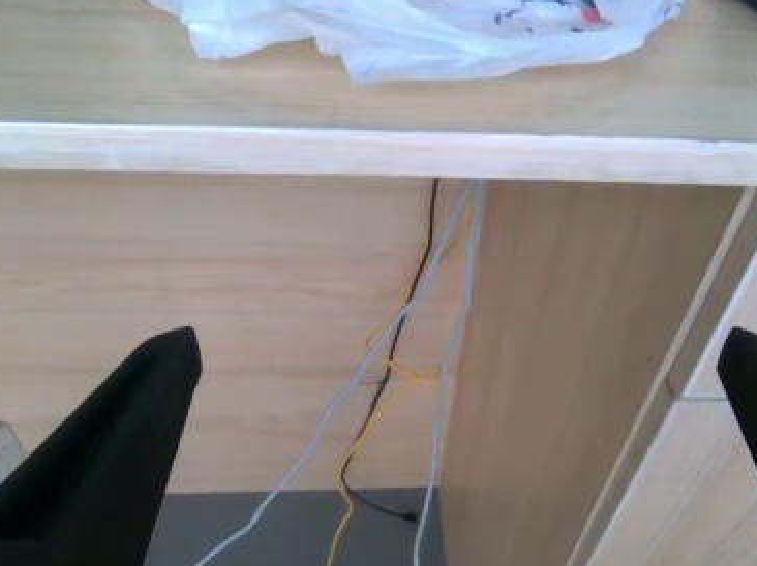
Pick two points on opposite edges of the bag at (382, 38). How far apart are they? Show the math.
True size ≈ 18.5 cm
Endpoints: (191, 38), (644, 38)
Size in the image = 644 − 191 = 453 px
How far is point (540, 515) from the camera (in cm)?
61.4
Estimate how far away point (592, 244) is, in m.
0.48
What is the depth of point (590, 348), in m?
0.49
